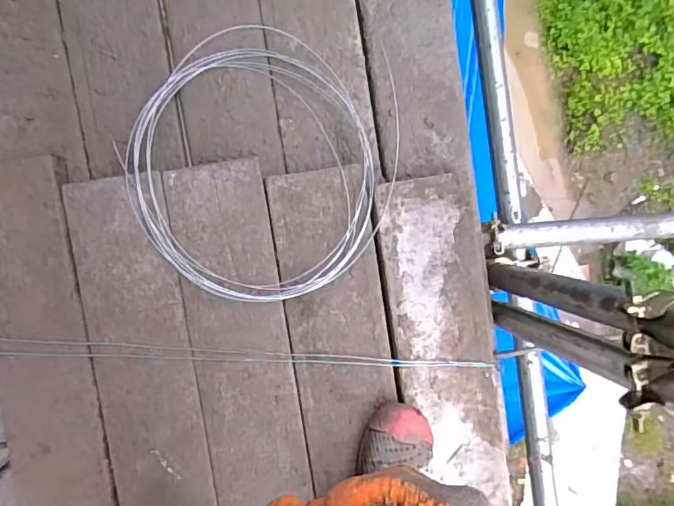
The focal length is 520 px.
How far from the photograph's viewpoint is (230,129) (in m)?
0.849

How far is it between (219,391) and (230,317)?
4.69 inches

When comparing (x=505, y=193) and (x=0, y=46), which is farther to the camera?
(x=505, y=193)

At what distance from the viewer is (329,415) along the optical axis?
0.840 metres

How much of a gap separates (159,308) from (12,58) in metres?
0.466

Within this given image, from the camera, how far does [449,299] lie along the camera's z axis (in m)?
0.846

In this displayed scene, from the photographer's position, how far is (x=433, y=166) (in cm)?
87.8

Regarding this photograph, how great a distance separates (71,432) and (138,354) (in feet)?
0.534

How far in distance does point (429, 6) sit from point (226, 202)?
1.486 feet

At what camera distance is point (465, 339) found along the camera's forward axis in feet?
2.801

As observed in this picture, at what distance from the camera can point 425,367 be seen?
854 mm

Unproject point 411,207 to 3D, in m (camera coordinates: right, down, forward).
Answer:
(0.117, -0.072, 0.828)

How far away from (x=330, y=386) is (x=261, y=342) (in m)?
0.132

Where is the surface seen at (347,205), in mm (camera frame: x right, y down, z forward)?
(16, -74, 811)

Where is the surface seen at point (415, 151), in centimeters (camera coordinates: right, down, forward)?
(13.0, -16.7, 87.4)

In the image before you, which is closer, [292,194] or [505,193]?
[292,194]

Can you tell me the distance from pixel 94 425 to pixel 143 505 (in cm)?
15.1

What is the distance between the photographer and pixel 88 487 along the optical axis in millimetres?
804

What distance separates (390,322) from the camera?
33.14 inches

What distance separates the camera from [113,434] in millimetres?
811

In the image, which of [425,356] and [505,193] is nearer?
[425,356]
